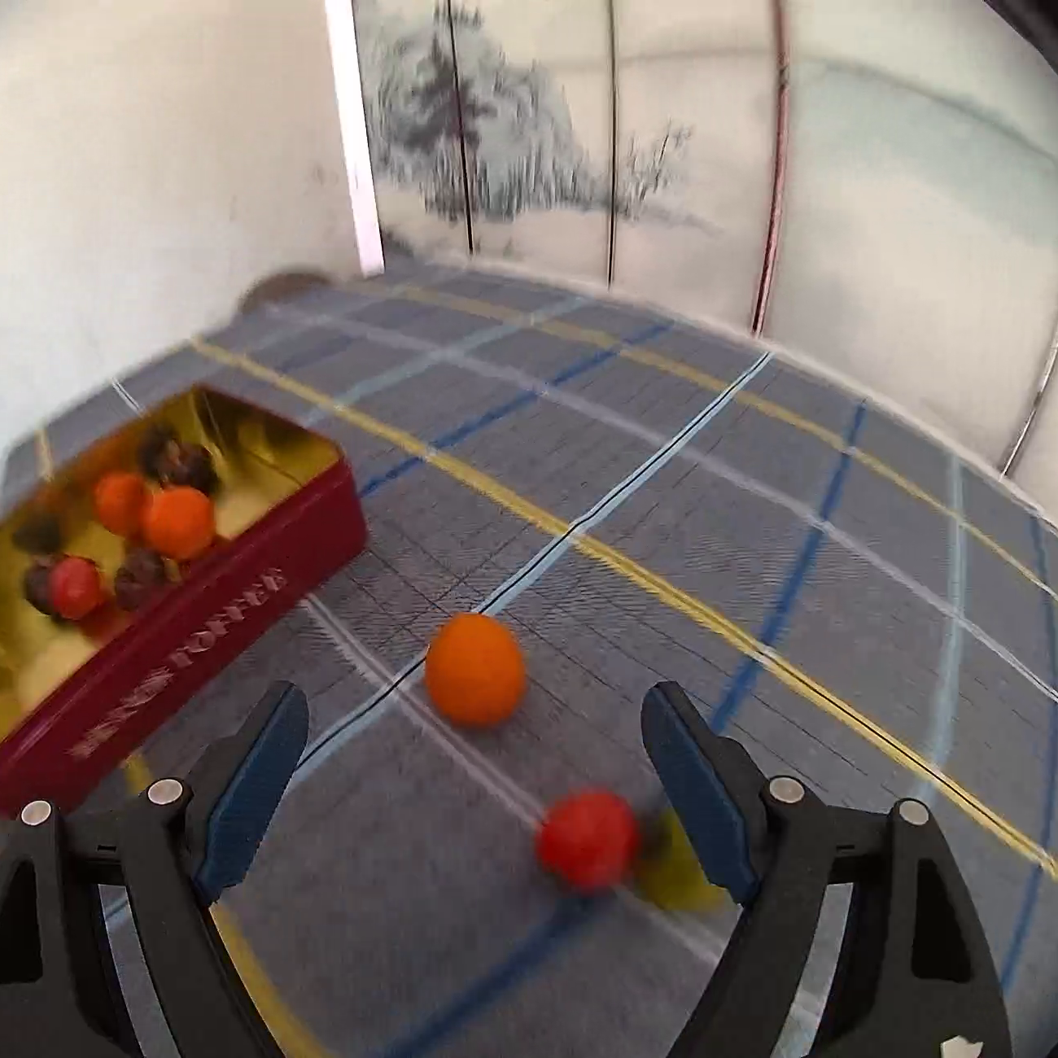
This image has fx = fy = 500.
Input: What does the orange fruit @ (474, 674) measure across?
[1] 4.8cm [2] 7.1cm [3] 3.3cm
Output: 3
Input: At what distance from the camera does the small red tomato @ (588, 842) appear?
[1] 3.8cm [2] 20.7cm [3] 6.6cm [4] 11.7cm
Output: 4
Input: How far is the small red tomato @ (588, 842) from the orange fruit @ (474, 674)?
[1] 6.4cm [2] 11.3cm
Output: 1
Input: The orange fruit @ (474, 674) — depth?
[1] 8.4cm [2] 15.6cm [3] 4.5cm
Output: 2
